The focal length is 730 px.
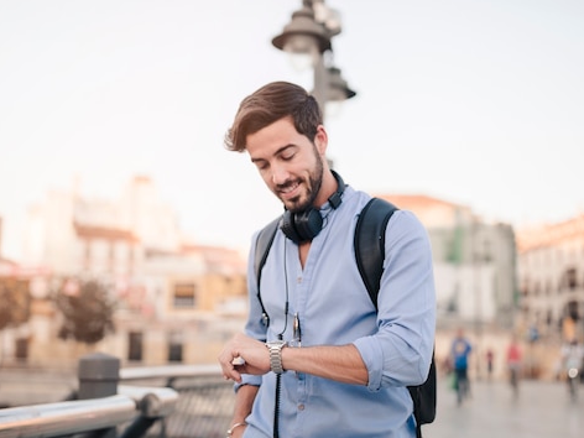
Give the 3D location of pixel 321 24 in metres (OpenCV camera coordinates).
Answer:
(0.25, -1.67, 6.23)

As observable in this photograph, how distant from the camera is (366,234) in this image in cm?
164

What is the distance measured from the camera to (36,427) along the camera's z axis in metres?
2.51

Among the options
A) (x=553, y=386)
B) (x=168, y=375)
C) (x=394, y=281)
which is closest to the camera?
(x=394, y=281)

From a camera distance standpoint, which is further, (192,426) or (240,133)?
(192,426)

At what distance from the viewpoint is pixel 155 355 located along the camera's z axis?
55.1 m

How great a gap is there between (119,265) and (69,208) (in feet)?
22.4

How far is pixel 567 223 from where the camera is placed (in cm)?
7769

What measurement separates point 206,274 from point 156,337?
6042mm

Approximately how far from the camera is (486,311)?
184 ft

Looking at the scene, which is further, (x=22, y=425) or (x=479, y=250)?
(x=479, y=250)

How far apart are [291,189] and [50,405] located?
1.59 m

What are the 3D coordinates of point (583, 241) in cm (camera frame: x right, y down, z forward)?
(2805, 220, 7044)

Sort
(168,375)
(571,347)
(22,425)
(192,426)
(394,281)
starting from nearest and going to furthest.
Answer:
(394,281) → (22,425) → (168,375) → (192,426) → (571,347)

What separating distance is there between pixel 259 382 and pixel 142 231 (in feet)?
206

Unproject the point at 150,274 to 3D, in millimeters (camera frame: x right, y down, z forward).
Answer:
(-11246, 4368, 57752)

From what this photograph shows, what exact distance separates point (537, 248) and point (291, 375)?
8220 centimetres

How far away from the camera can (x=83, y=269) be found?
57600mm

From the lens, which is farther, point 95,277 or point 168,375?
point 95,277

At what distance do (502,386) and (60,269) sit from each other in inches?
1531

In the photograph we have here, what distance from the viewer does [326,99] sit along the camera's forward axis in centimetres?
622

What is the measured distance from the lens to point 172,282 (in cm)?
5703

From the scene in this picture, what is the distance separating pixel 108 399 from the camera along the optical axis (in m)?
3.30
